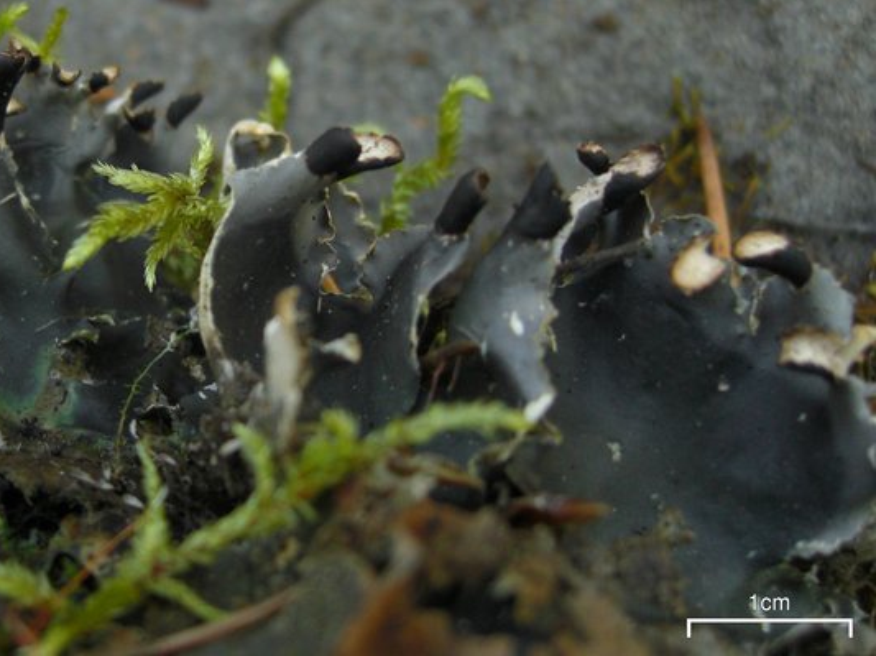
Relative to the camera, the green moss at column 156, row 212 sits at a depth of nine centimetres.
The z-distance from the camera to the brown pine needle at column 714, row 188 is eleven centimetres.
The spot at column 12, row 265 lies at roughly nine centimetres from the camera.
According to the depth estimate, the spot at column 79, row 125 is ten centimetres from the camera.
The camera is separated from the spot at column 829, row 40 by eleven centimetres.
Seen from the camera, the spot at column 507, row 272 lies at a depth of eight centimetres.
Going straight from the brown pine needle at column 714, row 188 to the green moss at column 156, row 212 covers four centimetres.
